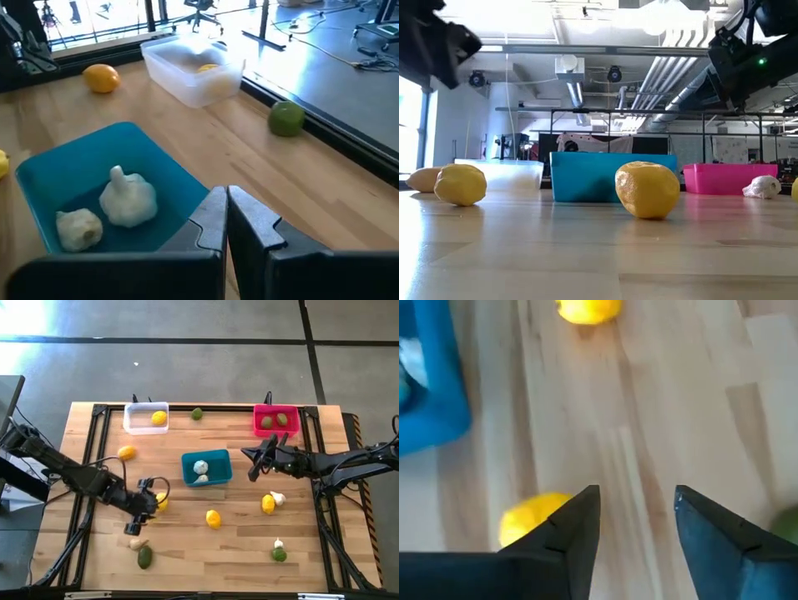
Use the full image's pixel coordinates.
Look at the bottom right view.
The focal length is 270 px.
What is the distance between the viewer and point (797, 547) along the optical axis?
0.058 meters

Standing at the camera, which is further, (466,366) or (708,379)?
(466,366)

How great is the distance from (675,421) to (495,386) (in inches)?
6.75

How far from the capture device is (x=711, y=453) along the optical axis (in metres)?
0.228

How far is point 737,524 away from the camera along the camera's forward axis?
69mm

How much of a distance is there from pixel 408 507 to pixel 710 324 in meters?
0.324

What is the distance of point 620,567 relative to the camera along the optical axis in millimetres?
213

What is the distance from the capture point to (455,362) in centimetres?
25.0

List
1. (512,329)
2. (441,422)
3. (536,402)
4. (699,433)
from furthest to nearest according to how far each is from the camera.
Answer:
1. (512,329)
2. (536,402)
3. (699,433)
4. (441,422)

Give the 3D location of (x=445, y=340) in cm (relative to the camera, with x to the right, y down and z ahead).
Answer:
(-13.3, -9.5, 24.3)

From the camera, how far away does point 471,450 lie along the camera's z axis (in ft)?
0.811

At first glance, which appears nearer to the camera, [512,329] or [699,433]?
[699,433]

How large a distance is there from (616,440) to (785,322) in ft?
0.677

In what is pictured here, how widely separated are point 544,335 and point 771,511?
0.262 m

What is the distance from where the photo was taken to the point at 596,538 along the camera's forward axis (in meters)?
0.092

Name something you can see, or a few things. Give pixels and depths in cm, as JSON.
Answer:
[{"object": "lemon", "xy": [533, 518], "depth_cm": 18.4}]

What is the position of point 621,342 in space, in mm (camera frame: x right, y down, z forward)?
(23, -104, 262)

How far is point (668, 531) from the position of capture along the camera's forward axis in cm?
21.6
